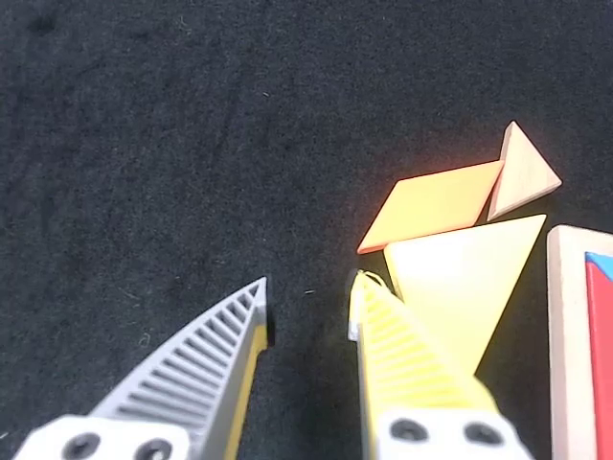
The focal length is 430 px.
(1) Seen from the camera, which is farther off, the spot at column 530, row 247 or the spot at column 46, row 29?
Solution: spot at column 46, row 29
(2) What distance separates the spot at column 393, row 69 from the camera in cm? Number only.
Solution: 21.0
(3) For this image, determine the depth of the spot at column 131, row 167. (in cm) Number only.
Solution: 18.6
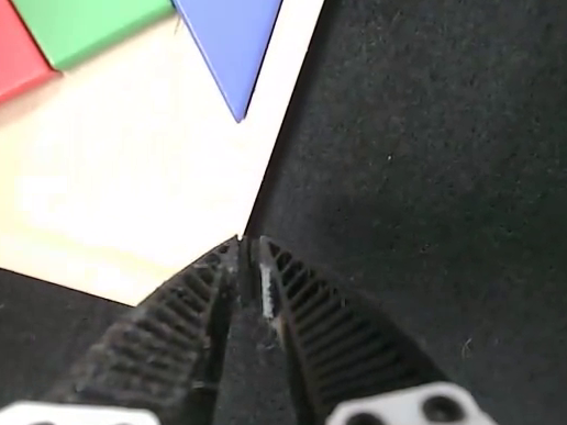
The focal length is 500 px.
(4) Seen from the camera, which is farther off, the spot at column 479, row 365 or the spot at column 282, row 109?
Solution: spot at column 479, row 365
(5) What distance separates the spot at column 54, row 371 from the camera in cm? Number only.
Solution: 17.1
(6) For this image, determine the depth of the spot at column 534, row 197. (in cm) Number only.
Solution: 15.6
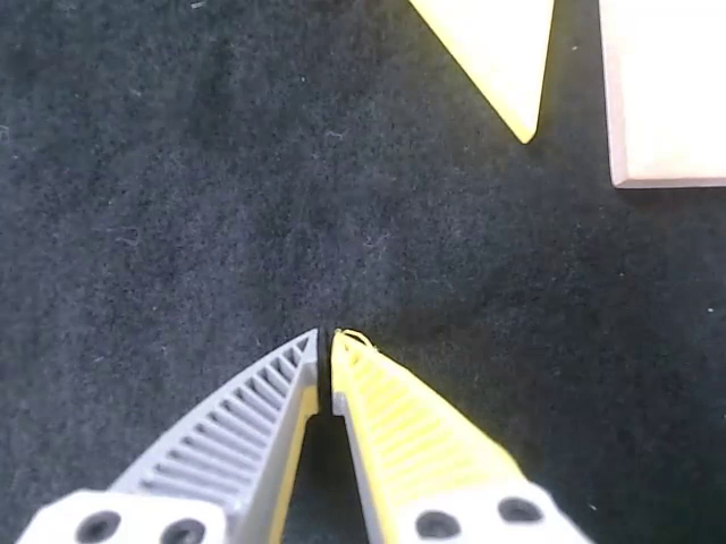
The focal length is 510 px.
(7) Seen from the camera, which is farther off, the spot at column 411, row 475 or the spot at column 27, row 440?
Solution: spot at column 27, row 440
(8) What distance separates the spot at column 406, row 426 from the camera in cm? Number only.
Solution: 9.2
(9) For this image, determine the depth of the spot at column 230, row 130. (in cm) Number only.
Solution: 13.5
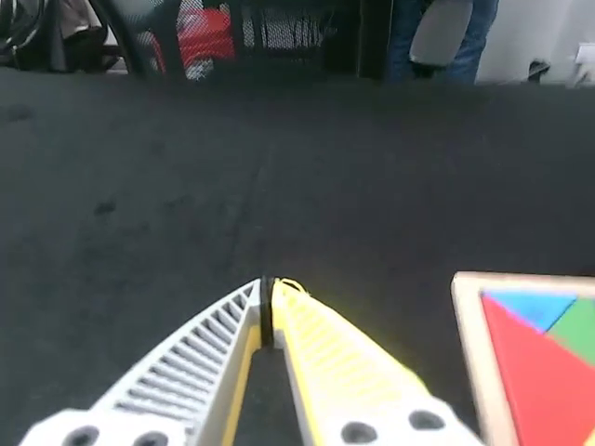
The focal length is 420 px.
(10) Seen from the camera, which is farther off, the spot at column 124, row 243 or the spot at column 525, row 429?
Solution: spot at column 124, row 243
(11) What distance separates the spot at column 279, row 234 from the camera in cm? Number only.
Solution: 28.6
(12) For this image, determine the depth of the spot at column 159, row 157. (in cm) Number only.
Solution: 35.3
